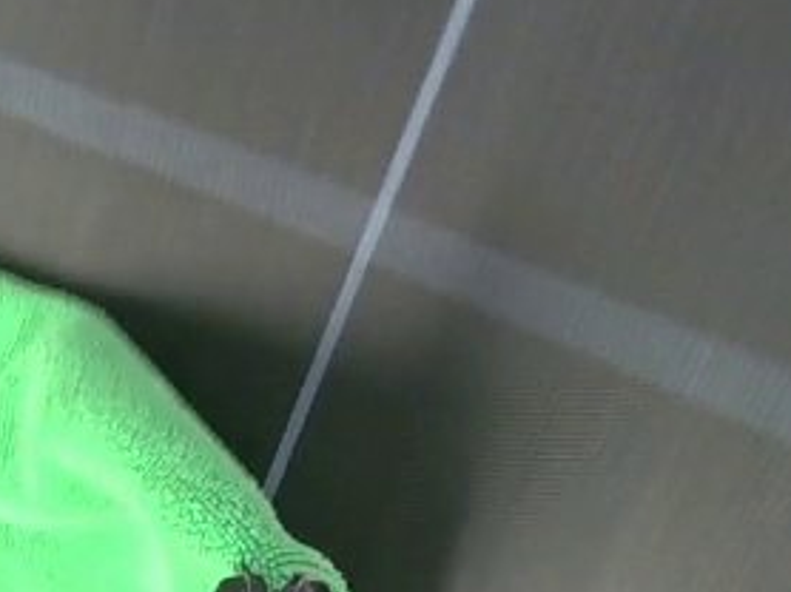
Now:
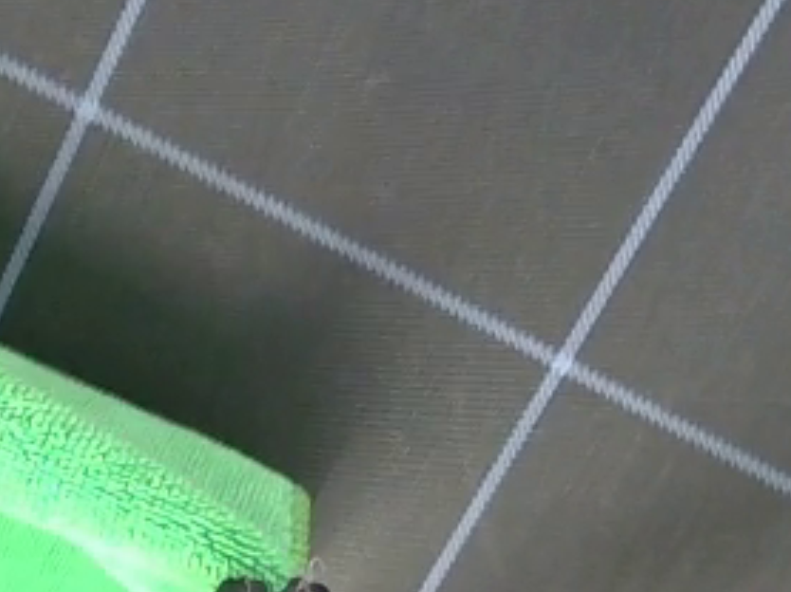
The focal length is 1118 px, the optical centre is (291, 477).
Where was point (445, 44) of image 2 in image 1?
[740, 146]
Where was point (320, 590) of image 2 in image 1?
on the gripper
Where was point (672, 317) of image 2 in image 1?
out of view
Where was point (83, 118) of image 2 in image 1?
[366, 255]
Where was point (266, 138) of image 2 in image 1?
[552, 259]
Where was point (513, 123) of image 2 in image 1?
out of view
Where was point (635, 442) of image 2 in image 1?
out of view
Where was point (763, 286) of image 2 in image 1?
out of view
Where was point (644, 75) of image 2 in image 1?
out of view
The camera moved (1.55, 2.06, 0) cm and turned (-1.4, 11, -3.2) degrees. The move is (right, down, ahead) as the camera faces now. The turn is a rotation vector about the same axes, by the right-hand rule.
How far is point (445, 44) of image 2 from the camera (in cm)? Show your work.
Match in image 1: (740, 146)
Lens distortion: small
Without the rotation = (740, 146) rotated by (1.4, -11, 3.2) degrees = (525, 154)
Disparity in y = 154 - 44 = 110 px
Pixels from centre = 154 - 477 = -323 px
Depth = (focal length × move down - pixels from centre × move ahead) / disparity = (1118 × 2.06 - (-323) × 0) / 110 = (2303.08 - 0) / 110 = 2303.08 / 110 = 20.9 cm
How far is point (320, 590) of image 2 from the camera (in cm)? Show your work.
Match in image 1: it moves with the camera, so can't triangulate
Depth by eye ≈ 13.9 cm
